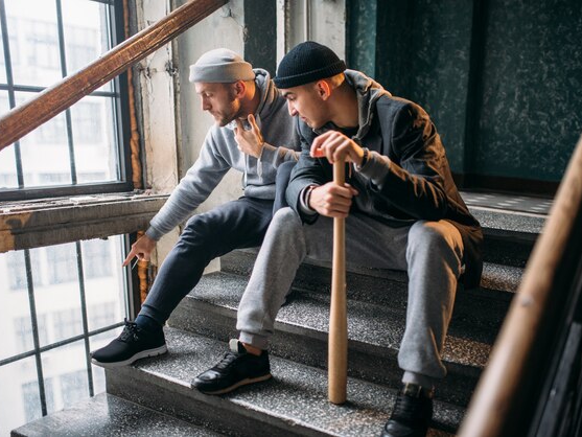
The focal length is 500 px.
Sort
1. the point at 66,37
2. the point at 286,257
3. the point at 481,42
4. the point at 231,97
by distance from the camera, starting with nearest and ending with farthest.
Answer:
the point at 286,257, the point at 231,97, the point at 66,37, the point at 481,42

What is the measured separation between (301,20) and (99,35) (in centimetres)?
124

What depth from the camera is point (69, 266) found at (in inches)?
122

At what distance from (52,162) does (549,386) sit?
2.85 m

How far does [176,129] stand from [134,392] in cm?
166

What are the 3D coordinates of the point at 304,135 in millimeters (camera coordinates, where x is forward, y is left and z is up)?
(2035, -55, 336)

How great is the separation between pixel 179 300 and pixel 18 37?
1.77 metres

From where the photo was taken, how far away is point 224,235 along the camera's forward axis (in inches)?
85.0

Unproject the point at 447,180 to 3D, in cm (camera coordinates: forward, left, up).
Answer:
(175, -55, 13)

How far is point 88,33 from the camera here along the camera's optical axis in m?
3.02

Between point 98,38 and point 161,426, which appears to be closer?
point 161,426

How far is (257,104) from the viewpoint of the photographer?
2.34m

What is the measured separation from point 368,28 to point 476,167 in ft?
4.57

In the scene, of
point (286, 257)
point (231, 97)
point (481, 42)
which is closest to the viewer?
point (286, 257)

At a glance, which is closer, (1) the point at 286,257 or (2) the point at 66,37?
(1) the point at 286,257

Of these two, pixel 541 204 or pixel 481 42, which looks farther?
pixel 481 42

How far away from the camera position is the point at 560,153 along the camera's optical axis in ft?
11.2

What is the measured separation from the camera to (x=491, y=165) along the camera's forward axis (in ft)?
12.1

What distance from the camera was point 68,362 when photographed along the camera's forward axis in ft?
10.2

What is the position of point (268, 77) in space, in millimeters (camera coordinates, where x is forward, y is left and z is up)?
(2373, 108, 662)

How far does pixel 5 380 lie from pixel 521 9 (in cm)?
395

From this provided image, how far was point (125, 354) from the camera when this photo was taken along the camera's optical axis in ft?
6.46

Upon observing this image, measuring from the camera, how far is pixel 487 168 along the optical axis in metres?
3.70
